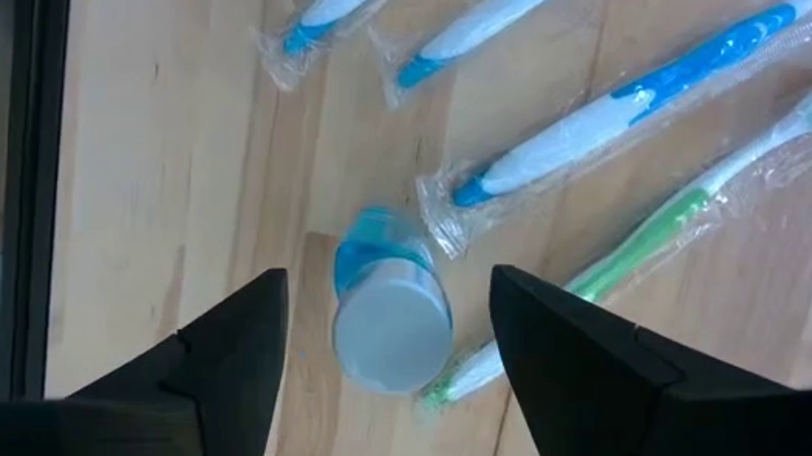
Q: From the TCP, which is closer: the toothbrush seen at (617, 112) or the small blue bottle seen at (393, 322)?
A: I'd say the small blue bottle.
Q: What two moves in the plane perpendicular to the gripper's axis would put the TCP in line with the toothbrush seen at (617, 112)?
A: Move the gripper 0.076 m to the right and 0.027 m up.
